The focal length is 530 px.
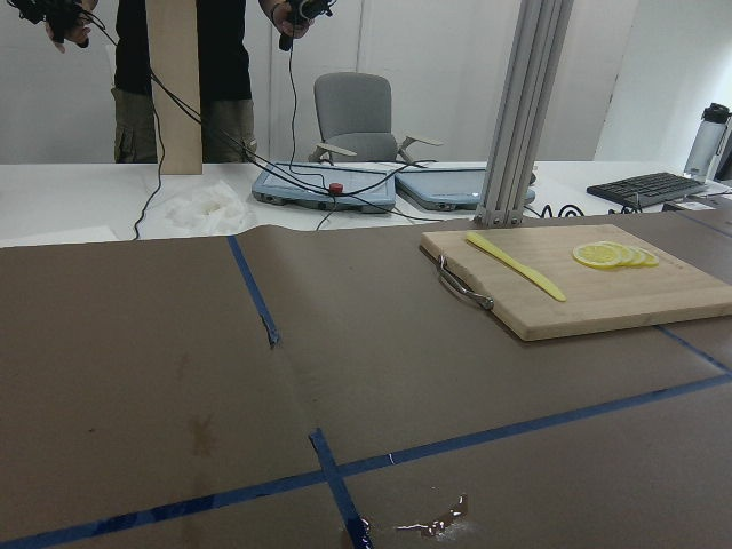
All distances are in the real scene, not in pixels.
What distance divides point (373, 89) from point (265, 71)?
519mm

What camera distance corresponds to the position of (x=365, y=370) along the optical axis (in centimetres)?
45.2

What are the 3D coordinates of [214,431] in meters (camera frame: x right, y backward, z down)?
(-0.106, -0.371, 0.108)

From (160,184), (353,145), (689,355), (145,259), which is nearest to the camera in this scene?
(689,355)

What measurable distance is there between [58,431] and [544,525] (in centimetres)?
32.1

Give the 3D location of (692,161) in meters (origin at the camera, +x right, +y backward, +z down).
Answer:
(1.008, -1.641, -0.358)

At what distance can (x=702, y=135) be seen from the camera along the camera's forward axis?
5.242 ft

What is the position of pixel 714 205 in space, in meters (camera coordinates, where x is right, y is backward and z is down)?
(0.772, -1.178, -0.161)

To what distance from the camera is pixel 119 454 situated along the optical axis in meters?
0.344

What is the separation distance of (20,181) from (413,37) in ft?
6.762

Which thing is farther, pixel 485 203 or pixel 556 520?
pixel 485 203

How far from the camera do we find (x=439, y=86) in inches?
110.08

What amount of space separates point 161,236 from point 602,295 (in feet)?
2.239

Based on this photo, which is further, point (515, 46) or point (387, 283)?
point (515, 46)

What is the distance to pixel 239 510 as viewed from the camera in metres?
0.316

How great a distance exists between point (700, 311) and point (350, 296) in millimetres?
392

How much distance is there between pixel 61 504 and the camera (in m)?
0.306

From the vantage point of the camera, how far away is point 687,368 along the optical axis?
50.5 cm

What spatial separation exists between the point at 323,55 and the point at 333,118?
47.0cm

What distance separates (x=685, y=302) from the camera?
0.592 meters

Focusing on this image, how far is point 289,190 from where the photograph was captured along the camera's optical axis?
108.5cm

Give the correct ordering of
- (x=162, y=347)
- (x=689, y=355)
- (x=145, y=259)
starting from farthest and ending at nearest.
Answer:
1. (x=145, y=259)
2. (x=689, y=355)
3. (x=162, y=347)
